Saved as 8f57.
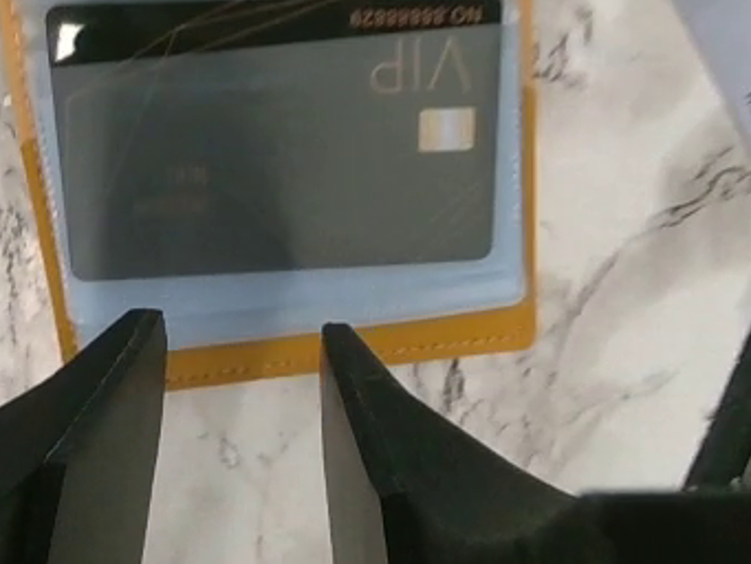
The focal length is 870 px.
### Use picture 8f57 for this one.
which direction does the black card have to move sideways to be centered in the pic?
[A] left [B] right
B

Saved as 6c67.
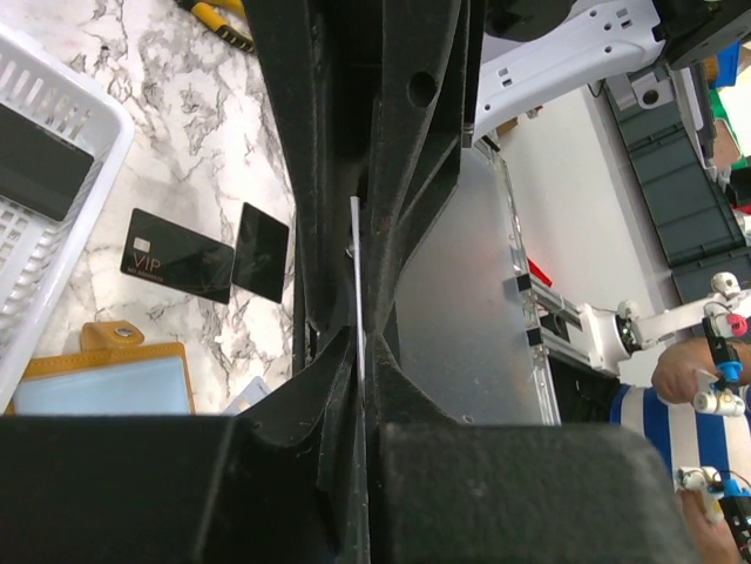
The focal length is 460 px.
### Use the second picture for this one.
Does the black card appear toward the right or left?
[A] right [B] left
B

